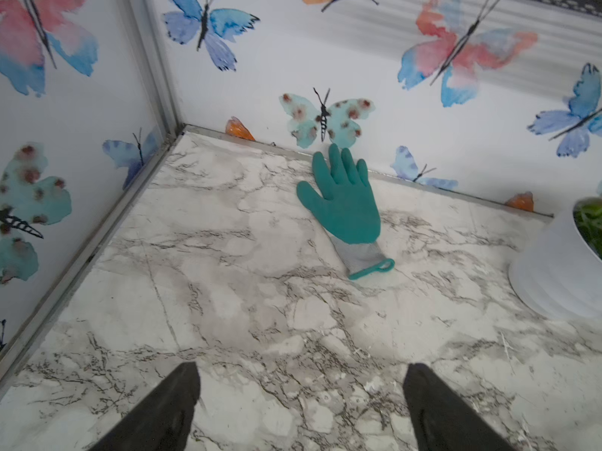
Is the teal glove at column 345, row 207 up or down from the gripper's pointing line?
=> Down.
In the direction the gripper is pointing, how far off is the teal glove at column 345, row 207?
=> Approx. 292 millimeters.
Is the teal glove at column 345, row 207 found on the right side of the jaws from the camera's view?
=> Yes
